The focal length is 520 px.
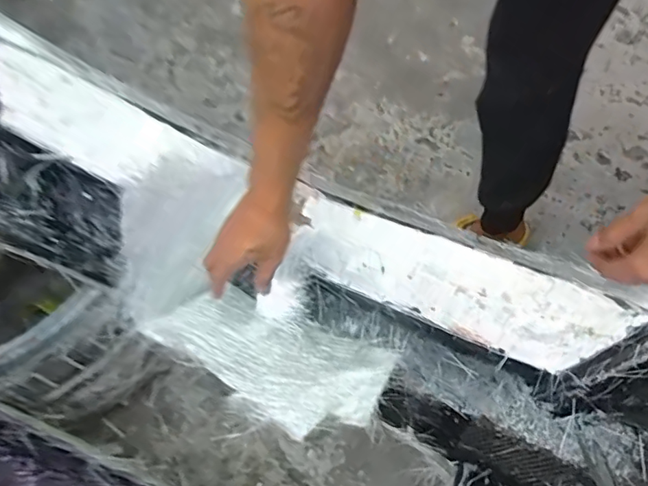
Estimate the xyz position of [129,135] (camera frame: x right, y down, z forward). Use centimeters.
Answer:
(-25.6, -14.0, 77.0)

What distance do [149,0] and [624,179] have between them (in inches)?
47.18

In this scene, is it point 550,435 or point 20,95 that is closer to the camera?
point 550,435

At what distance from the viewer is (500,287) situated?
598 mm

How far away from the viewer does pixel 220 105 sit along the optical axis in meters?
1.24

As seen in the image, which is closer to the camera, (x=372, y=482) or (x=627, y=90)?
(x=372, y=482)

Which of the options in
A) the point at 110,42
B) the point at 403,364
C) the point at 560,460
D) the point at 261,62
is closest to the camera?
the point at 261,62

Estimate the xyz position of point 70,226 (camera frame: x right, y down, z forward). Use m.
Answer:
(-0.352, -0.018, 0.801)

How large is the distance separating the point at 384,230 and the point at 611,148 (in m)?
0.67

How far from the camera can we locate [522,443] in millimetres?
574

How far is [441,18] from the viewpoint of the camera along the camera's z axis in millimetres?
1372

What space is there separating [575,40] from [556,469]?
0.49 metres

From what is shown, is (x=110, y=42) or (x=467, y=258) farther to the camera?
(x=110, y=42)

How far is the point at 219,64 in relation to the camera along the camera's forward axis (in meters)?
1.27

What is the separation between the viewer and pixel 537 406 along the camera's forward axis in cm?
58.2

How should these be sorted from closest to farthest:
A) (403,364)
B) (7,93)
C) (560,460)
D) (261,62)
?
(261,62) < (560,460) < (403,364) < (7,93)

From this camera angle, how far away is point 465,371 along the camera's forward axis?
625 mm

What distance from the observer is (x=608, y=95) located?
1.11 m

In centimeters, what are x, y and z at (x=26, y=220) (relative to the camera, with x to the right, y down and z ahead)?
(-40.4, -2.4, 79.2)

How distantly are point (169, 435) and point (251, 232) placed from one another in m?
0.55

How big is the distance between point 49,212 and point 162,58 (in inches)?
24.93

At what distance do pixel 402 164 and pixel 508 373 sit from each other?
0.59m

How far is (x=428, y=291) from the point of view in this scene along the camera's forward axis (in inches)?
24.51
